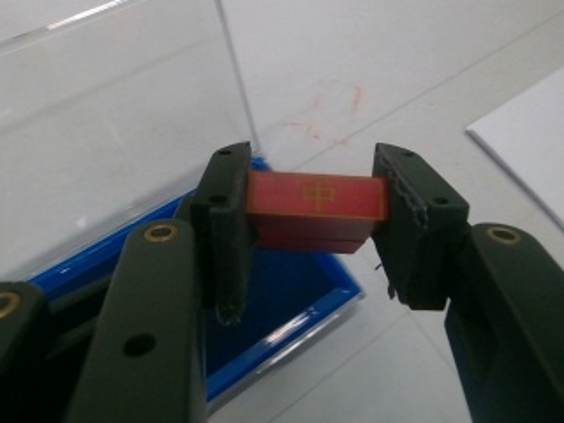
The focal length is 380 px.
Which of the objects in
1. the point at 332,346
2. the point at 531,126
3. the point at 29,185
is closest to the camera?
the point at 332,346

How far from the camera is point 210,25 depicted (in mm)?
246

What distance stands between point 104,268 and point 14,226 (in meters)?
0.059

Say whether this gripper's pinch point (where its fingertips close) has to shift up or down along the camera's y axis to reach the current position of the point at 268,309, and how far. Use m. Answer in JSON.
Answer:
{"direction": "down", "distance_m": 0.046}

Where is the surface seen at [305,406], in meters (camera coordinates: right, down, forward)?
(0.010, 0.083, 0.161)

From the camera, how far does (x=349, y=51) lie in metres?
0.242

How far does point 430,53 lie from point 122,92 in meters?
0.193

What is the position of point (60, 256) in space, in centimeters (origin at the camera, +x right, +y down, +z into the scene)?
(-10.5, 2.1, 18.2)

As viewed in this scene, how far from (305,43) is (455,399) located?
214mm

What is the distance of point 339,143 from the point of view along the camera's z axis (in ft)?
0.706

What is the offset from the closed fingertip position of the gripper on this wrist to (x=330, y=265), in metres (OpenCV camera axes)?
(0.016, 0.028, 0.062)

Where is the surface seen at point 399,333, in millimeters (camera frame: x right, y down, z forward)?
(54, 56, 175)

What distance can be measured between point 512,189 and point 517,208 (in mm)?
11

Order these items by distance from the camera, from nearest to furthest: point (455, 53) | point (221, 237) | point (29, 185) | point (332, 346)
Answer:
point (221, 237) → point (332, 346) → point (29, 185) → point (455, 53)

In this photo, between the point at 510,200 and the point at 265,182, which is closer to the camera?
the point at 265,182

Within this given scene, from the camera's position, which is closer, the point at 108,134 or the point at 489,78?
the point at 108,134

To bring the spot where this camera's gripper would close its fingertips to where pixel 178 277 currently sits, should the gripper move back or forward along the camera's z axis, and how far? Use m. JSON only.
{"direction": "back", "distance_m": 0.044}

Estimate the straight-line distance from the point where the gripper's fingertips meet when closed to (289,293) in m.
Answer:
0.070

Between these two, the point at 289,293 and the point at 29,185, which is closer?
the point at 289,293

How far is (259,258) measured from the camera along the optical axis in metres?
0.171

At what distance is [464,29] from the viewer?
25.5 centimetres

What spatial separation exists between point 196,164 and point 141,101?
0.175 feet

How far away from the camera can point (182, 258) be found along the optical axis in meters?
0.068

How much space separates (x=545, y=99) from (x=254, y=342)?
224 millimetres

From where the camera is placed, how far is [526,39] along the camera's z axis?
25.3cm

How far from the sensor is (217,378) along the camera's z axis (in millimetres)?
150

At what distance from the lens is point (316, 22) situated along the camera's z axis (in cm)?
25.2
